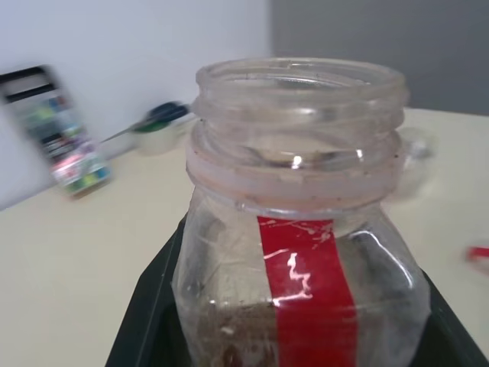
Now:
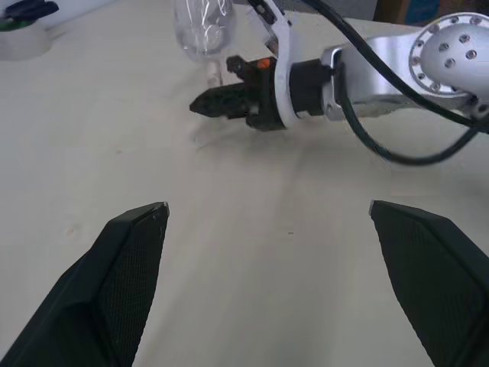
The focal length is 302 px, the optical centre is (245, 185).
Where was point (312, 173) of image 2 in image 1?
out of view
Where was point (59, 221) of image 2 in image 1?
out of view
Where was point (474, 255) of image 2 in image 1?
on the gripper
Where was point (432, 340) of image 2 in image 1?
on the gripper
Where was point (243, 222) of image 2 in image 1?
out of view
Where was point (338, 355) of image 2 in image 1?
out of view
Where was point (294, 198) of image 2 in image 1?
out of view
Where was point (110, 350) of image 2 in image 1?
on the gripper
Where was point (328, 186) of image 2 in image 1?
out of view
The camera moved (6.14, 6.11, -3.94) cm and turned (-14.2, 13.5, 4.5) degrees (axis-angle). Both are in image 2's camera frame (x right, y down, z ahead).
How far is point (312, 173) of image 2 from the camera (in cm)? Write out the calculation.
In image 1: out of view, so can't triangulate
Depth by eye ≈ 30.3 cm
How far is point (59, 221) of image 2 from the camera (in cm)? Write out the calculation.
In image 1: out of view, so can't triangulate
Depth by eye ≈ 27.3 cm
